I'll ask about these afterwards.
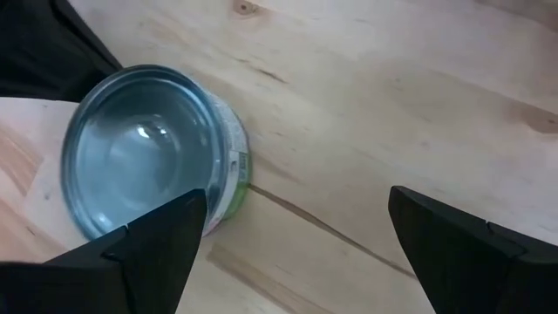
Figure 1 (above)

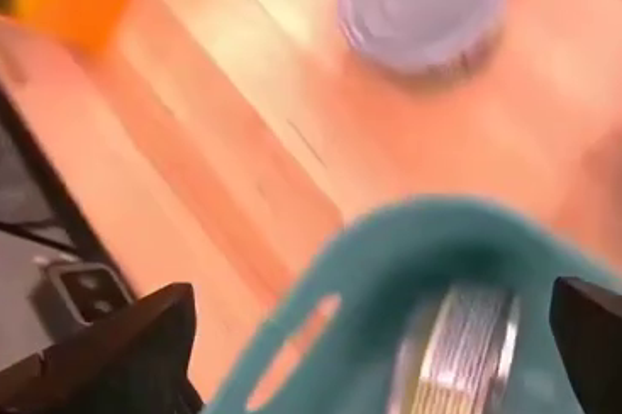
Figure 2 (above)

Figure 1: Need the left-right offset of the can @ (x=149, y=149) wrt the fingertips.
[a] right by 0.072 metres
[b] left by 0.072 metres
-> [b]
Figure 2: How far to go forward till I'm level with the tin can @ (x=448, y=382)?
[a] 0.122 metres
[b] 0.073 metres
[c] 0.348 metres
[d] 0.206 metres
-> [b]
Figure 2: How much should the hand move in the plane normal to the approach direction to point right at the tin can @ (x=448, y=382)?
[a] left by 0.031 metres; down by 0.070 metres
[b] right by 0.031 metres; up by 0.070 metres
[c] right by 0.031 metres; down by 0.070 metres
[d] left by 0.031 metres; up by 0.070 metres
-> [c]
